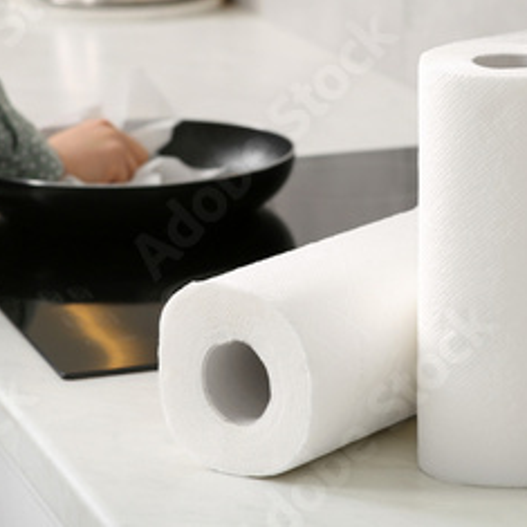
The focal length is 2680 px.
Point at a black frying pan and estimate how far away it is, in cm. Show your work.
Position in the image: (158, 202)
Endpoints: (1, 214), (290, 167)
Size in pixels = √((290 - 1)² + (214 - 167)²) = 293 px
Physical size ≈ 21.7 cm
Depth = focal length · physical size / size in pixels = 2680 · 21.7 / 293 = 198.5 cm
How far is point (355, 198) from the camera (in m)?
2.112
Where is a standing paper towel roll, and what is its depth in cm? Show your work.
Position in the image: (512, 265)
Endpoints: (512, 45), (512, 485)
Size in pixels = 485 - 45 = 440 px
Physical size ≈ 26.0 cm
Depth = focal length · physical size / size in pixels = 2680 · 26.0 / 440 = 158.4 cm
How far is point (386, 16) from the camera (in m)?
2.523
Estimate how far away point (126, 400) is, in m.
1.728
